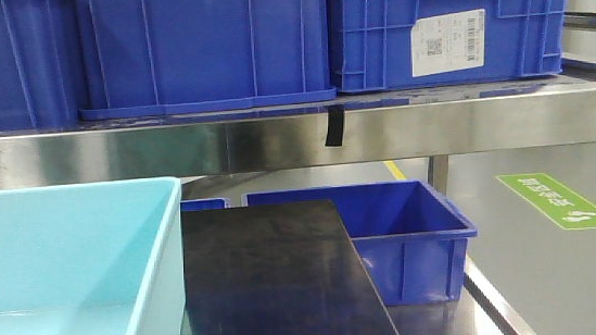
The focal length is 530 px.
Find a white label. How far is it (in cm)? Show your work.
Pixel: (449, 42)
Endpoints: (411, 49), (485, 37)
Apparent size = √((485 − 411)² + (49 − 37)²) = 75 px
Physical size ≈ 10.0 cm
Distance = focal length × physical size / apparent size = 530 × 10.0 / 75 = 70.7 cm
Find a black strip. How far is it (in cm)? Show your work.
Pixel: (334, 127)
Endpoints: (333, 145), (337, 104)
Apparent size = √((337 − 333)² + (145 − 104)²) = 41 px
Physical size ≈ 4.4 cm
Distance = focal length × physical size / apparent size = 530 × 4.4 / 41 = 56.9 cm
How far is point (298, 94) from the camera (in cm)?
73.5
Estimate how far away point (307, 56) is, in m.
0.724
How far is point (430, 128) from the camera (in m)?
0.575
